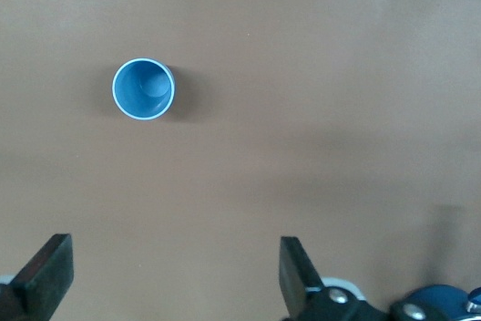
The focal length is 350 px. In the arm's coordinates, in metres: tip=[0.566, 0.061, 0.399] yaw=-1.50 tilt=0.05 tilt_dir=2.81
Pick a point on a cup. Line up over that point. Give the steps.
Cup: at (144, 87)
Going straight down, the gripper lands at: (197, 113)
Gap right in the picture ≈ -0.083 m
Gap up in the picture ≈ 0.044 m
Picture right, in the arm's axes = (cos(yaw), sin(yaw)) = (cos(-1.50), sin(-1.50)) = (0.071, -0.997)
Picture up, in the arm's axes = (-sin(yaw), cos(yaw)) = (0.997, 0.071)
Move = gap right × picture right + gap up × picture up = -0.083 × (0.071, -0.997) + 0.044 × (0.997, 0.071) = (0.038, 0.086) m
Target = tip + move = (0.566, 0.061) + (0.038, 0.086) = (0.604, 0.147) m
Distance to move = √(0.038² + 0.086²) = 0.094 m
Lined up to begin with (within 0.02 m)? 0.094 ≥ 0.02, so no
